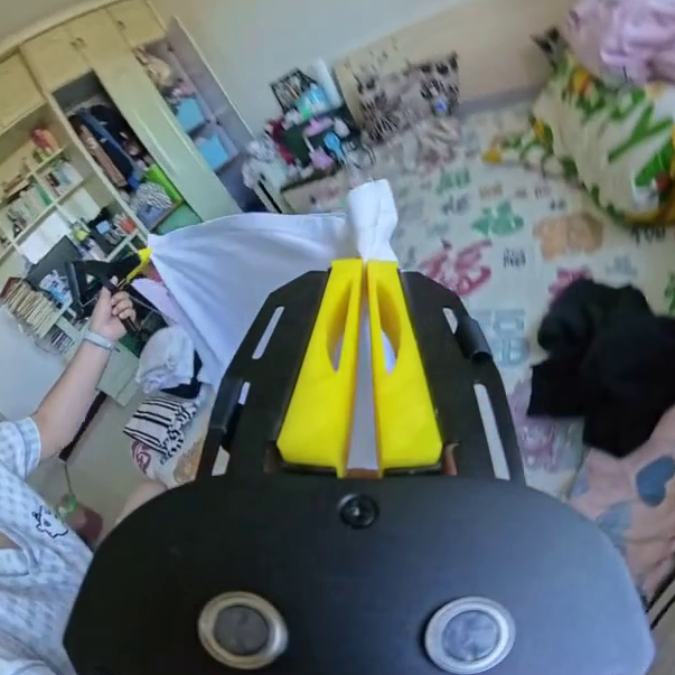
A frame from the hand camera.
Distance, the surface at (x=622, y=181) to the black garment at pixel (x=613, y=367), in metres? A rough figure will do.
Straight line: 0.5 metres.
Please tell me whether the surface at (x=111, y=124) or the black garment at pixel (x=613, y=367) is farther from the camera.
The more distant is the surface at (x=111, y=124).
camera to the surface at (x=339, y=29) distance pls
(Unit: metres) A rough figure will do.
Estimated at 1.5 metres.
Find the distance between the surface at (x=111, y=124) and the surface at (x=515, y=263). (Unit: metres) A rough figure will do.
Just about 3.3 metres.
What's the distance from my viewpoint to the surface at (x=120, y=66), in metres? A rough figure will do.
Approximately 1.7 metres.
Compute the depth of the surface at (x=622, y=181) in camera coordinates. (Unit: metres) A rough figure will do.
I'd say 0.5 metres.
